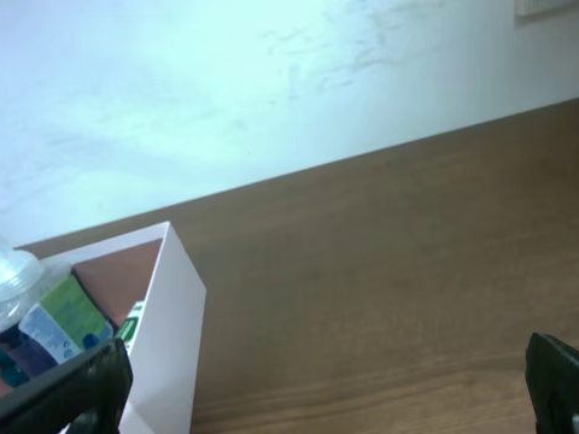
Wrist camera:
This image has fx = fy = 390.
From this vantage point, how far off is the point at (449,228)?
The camera is 402 millimetres from the point at (449,228).

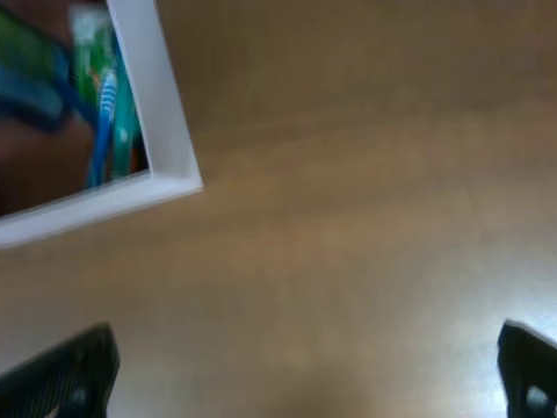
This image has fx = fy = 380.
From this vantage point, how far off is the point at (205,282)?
The camera is 336 millimetres from the point at (205,282).

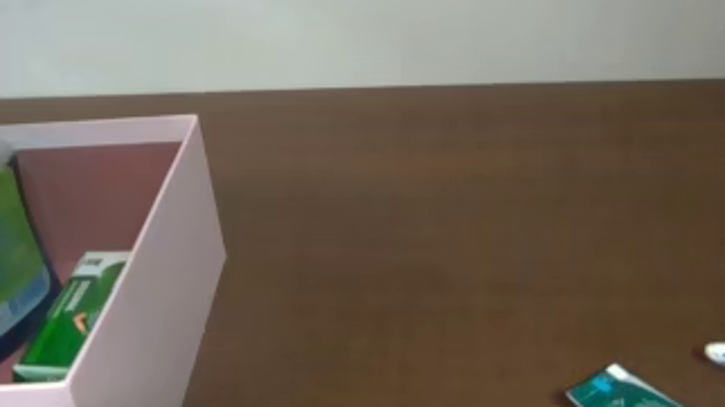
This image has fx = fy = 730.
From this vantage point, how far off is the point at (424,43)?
The camera is 611 millimetres from the point at (424,43).

